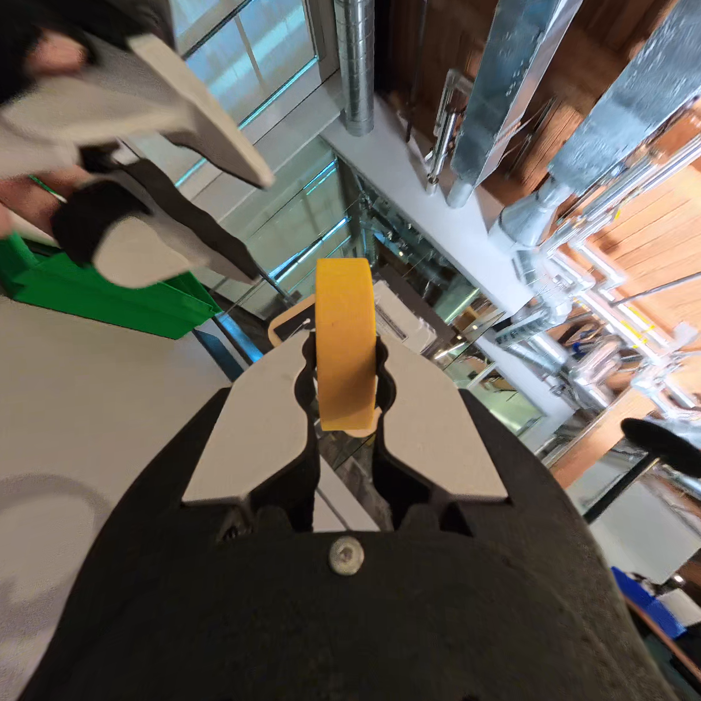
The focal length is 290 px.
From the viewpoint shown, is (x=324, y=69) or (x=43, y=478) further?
(x=324, y=69)

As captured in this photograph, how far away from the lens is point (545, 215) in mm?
2367

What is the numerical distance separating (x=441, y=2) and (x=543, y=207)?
1624mm

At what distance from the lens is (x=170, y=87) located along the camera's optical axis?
0.097 m

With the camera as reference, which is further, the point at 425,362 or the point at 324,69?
the point at 324,69

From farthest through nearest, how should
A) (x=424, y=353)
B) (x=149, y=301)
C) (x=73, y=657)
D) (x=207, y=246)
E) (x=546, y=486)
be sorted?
(x=424, y=353) → (x=149, y=301) → (x=207, y=246) → (x=546, y=486) → (x=73, y=657)

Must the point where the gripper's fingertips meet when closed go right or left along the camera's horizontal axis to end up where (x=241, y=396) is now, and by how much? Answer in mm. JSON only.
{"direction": "left", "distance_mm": 32}

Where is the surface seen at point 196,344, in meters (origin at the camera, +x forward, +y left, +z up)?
(0.644, 0.337, 0.013)

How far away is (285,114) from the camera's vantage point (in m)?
3.245

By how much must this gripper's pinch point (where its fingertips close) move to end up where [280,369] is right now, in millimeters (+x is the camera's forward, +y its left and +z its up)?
(-43, 23, -13)

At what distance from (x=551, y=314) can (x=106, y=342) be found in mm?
3243

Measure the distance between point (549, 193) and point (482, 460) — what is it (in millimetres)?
2822

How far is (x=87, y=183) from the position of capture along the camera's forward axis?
14.2 centimetres

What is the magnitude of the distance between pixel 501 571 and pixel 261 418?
63 mm

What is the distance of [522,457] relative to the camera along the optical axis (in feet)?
0.235

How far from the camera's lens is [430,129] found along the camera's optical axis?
3197 mm

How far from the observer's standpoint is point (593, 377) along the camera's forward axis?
3.065 m

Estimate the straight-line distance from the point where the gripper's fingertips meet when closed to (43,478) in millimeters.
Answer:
266

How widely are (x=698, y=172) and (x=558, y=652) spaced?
283.0 cm

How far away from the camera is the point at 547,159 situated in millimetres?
2676

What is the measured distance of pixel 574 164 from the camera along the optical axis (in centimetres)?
187.7

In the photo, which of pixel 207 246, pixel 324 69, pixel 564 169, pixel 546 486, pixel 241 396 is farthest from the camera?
pixel 324 69

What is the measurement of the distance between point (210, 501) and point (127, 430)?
0.340 metres

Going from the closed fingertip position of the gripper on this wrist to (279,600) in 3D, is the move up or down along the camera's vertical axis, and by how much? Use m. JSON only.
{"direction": "down", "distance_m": 0.045}

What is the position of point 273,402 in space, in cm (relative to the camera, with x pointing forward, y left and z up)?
(8.8, 2.3, -1.6)

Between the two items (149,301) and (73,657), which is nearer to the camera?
(73,657)

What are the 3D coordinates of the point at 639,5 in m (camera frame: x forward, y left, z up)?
(1.651, -1.621, 1.936)
